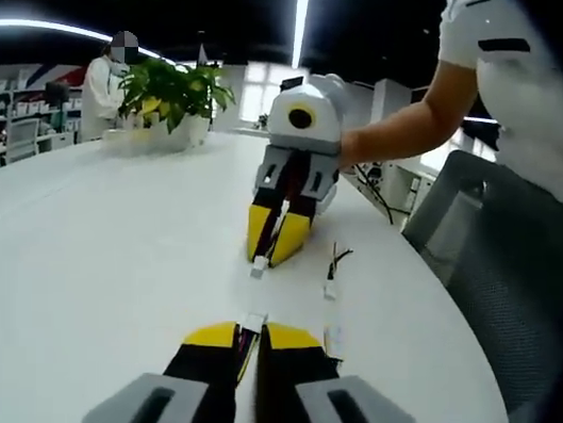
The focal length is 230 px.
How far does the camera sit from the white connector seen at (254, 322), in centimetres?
About 11.3 cm.
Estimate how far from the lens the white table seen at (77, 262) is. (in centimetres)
About 12.5 cm.
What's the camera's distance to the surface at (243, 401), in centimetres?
About 7.5 cm.
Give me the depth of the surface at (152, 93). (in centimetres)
About 49.8 cm.
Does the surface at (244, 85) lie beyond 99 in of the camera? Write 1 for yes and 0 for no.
1
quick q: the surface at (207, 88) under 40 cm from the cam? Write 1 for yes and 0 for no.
0
